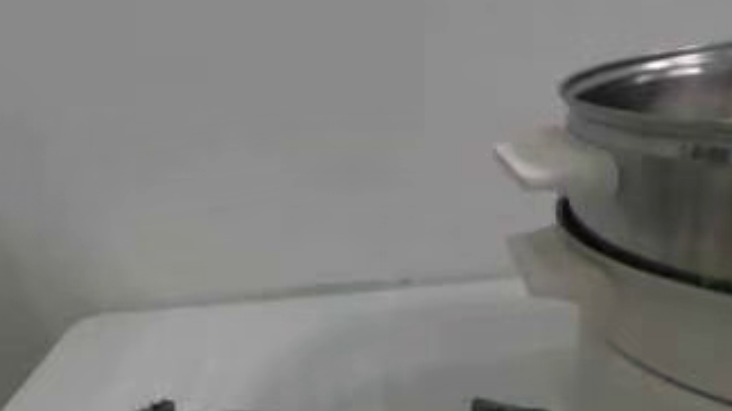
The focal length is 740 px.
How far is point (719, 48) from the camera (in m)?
0.488
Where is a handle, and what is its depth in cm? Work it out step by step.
Location: (554, 163)
Endpoints: (500, 160), (613, 160)
Span in pixels = 613 - 500 = 113 px
Actual span ≈ 5.7 cm
Distance from the camera = focal length × actual span / span in pixels = 740 × 5.7 / 113 = 37.3 cm
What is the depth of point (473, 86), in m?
0.680
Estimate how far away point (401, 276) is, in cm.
74.9
